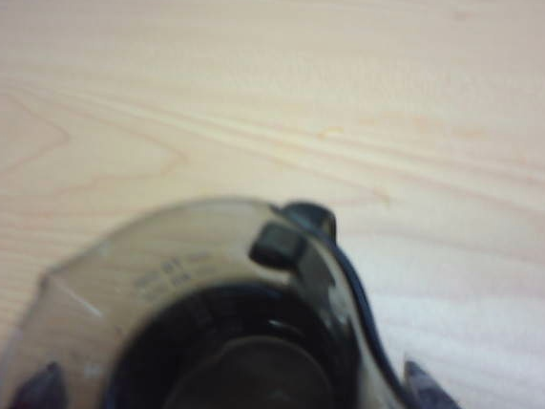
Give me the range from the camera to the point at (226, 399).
About 12.3 centimetres

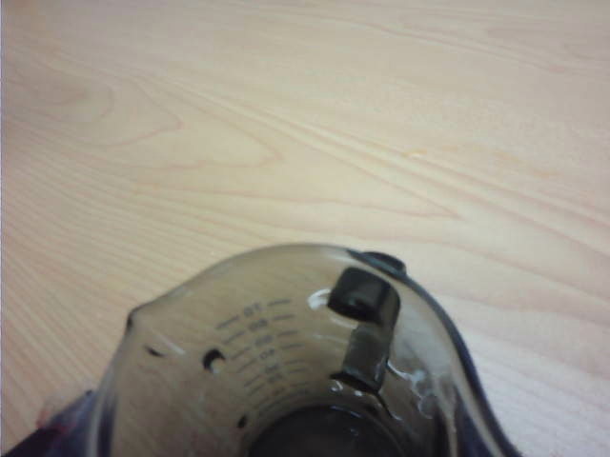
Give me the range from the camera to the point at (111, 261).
About 17.7 centimetres

